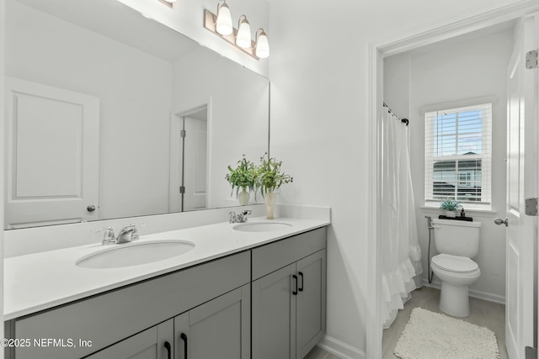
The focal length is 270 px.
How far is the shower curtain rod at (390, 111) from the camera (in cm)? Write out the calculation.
Edges: (382, 105), (409, 124)
True span ≈ 33.2 cm
Span in pixels = √((409 − 382)² + (124 − 105)²) = 33 px
Distance = focal length × true span / span in pixels = 270 × 33.2 / 33 = 271.6 cm
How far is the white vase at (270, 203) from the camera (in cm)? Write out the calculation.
Edges: (268, 190), (268, 219)
True span ≈ 21.4 cm
Span in pixels = 219 − 190 = 29 px
Distance = focal length × true span / span in pixels = 270 × 21.4 / 29 = 199.2 cm
